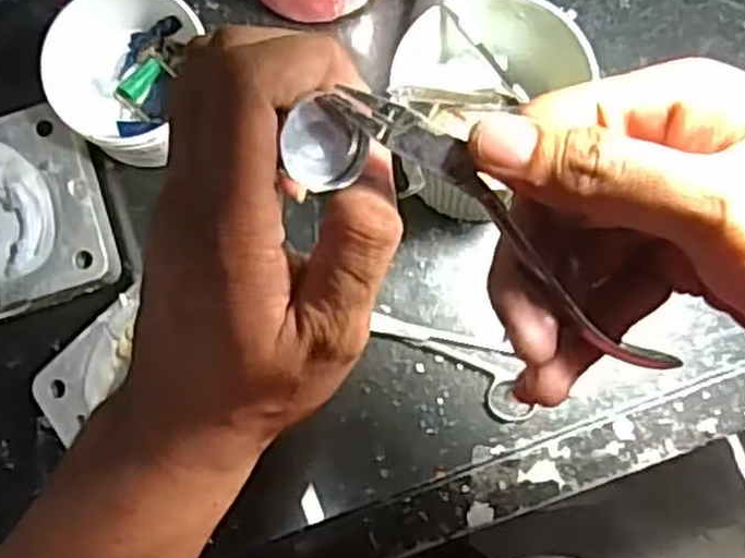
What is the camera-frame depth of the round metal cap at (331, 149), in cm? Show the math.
Edge pixels: (321, 91), (321, 195)
Real size across the line of sight ~ 2.8 cm
Size in pixels = 195 - 91 = 104 px
Focal length ~ 860 px
Depth = focal length * real size / size in pixels = 860 * 2.8 / 104 = 23.2 cm
